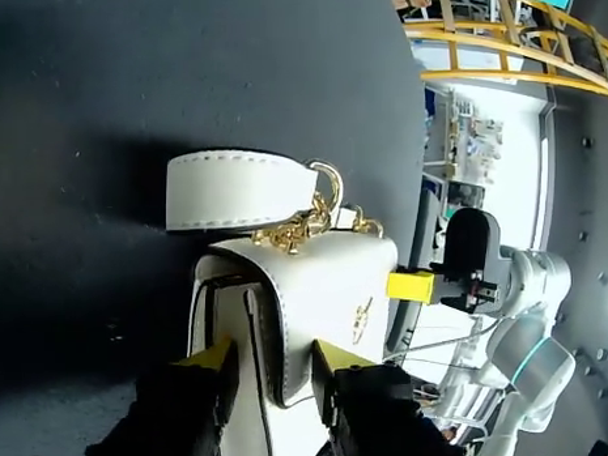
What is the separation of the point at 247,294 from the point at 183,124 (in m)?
0.068

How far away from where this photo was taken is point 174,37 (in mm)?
78

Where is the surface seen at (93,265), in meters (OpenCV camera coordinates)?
(-0.067, 0.011, 0.069)

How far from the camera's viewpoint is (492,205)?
12.599 feet

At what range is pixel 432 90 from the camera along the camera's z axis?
3.371 metres

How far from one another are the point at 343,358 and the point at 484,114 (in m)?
5.364

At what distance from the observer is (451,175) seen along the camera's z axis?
4.033 m

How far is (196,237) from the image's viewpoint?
107mm

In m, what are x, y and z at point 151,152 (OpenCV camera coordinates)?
(-0.052, -0.027, 0.083)

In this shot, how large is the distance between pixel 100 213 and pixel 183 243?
1.48 inches

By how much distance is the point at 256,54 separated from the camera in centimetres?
11.7

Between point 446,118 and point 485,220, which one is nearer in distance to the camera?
point 485,220

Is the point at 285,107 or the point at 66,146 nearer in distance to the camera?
the point at 66,146

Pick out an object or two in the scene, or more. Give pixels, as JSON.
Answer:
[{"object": "gold chain", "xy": [294, 229]}]

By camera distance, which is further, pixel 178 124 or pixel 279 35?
pixel 279 35

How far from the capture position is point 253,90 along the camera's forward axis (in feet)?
0.395

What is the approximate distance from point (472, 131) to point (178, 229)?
17.252ft

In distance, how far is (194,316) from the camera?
10.5 cm
